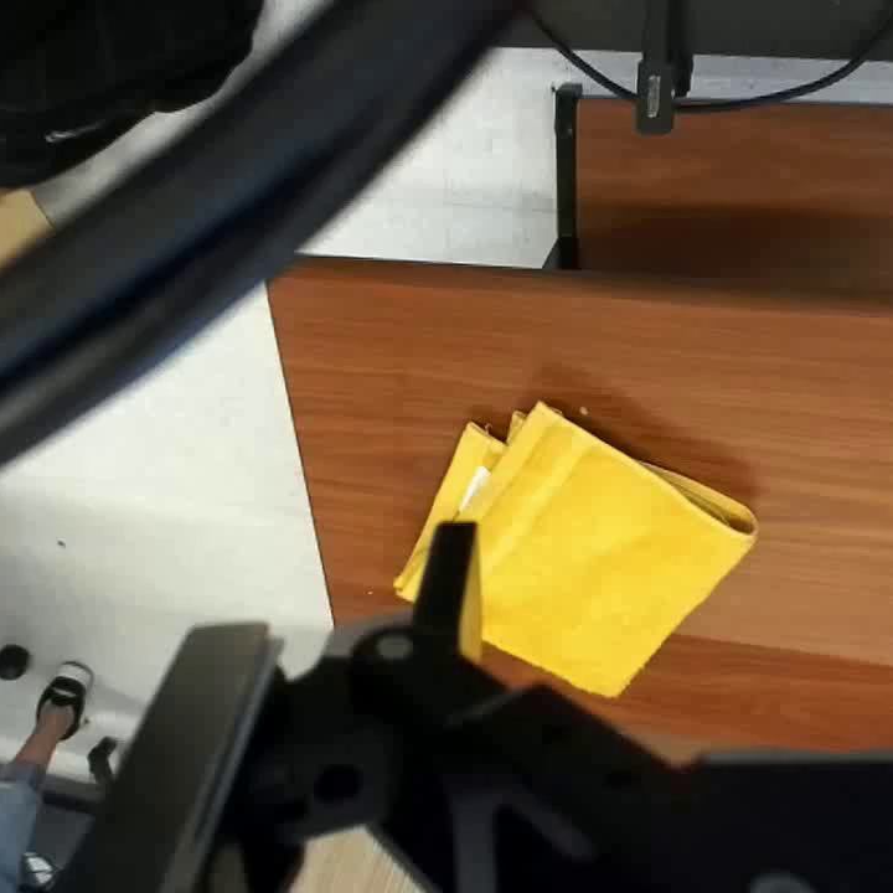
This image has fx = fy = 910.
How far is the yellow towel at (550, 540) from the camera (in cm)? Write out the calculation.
Real span ≈ 17.5 cm
Edges: (440, 485), (689, 610)
Span in pixels = √((689 - 440)² + (610 - 485)²) = 279 px
Depth = focal length × real span / span in pixels = 910 × 17.5 / 279 = 57.1 cm
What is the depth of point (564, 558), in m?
0.571
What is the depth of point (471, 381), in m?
0.539
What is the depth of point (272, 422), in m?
1.521
